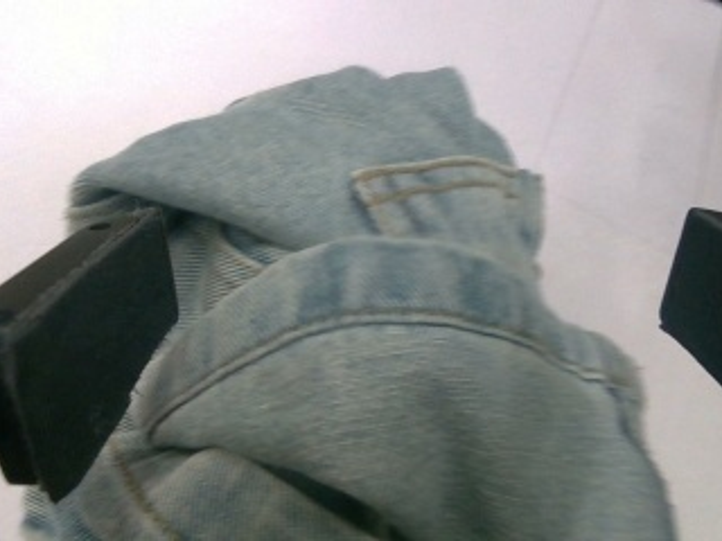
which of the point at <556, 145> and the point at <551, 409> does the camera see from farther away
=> point at <556, 145>
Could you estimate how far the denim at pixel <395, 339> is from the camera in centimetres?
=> 7.7
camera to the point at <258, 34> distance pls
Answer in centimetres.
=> 26.3
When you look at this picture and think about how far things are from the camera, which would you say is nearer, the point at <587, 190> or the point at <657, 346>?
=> point at <657, 346>
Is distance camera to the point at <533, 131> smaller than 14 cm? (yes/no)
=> no
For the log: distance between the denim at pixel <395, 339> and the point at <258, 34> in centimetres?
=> 23.9
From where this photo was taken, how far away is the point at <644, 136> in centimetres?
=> 27.8
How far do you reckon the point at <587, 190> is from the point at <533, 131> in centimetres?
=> 4.4
